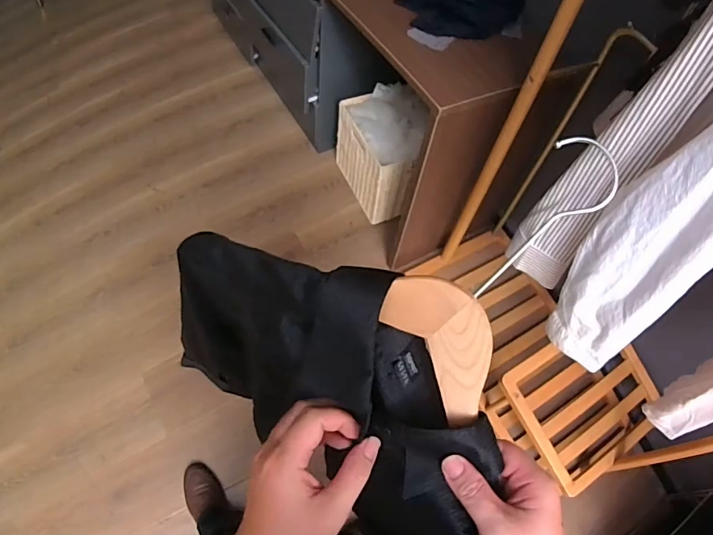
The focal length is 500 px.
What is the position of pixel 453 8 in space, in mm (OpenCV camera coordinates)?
(202, -571, 966)

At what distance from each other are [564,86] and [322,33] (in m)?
0.629

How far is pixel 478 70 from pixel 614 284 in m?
0.587

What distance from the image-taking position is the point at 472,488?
1.030ft

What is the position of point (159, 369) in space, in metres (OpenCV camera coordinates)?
(-0.559, 0.279, 1.300)

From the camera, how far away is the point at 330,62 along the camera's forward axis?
1314 mm

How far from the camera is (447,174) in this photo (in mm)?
1150

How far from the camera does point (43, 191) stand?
4.974ft

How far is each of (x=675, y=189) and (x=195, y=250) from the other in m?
0.471

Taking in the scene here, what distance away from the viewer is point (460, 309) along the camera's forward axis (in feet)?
1.076

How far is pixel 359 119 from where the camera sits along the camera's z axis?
4.476ft

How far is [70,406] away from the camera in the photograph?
1.223m

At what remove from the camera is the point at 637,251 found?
20.40 inches

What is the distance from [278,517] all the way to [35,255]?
5.038ft

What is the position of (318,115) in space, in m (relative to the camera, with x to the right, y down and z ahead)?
(-0.118, -0.464, 1.468)

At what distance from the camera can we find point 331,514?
1.054ft

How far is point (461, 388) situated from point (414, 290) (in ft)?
0.249
